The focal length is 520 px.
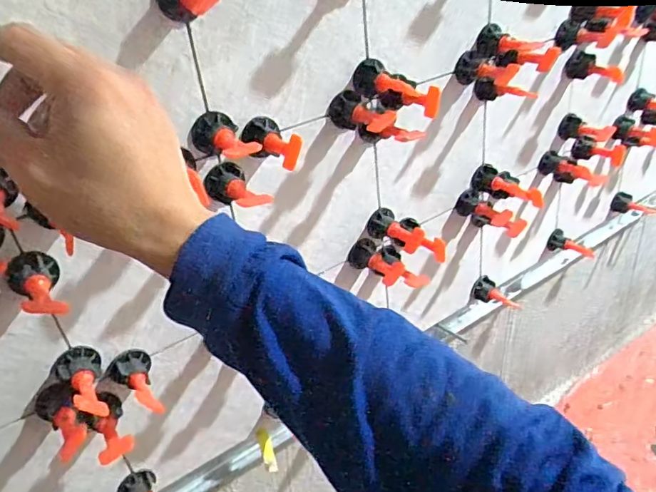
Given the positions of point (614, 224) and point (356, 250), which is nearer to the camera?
point (356, 250)

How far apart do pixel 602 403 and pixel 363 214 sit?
750 mm

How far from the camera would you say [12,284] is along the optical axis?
13.99 inches

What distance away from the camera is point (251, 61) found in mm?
392

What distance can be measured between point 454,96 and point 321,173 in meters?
0.170

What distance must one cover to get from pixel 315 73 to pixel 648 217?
2.599ft

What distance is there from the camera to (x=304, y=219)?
47.6 centimetres

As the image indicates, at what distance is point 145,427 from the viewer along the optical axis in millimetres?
468

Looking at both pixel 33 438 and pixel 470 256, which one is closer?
pixel 33 438

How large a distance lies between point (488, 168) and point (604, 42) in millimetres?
173

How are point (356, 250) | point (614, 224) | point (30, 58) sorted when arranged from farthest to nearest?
point (614, 224), point (356, 250), point (30, 58)

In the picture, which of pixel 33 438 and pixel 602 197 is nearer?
pixel 33 438

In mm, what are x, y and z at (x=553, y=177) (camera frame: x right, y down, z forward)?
(299, -90, 695)

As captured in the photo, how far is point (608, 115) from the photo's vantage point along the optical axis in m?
0.704

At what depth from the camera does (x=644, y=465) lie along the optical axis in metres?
0.876

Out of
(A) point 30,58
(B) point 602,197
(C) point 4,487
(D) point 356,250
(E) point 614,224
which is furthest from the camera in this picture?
(E) point 614,224

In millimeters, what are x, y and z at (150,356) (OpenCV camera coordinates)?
(-148, 93, 439)

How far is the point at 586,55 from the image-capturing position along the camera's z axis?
1.993ft

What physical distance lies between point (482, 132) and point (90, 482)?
0.511 meters

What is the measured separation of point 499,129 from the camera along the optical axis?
1.935 ft

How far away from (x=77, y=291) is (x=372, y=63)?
0.301 meters

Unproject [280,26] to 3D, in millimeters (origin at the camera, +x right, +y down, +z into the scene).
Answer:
(-35, -165, 393)

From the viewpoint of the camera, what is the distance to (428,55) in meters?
0.489
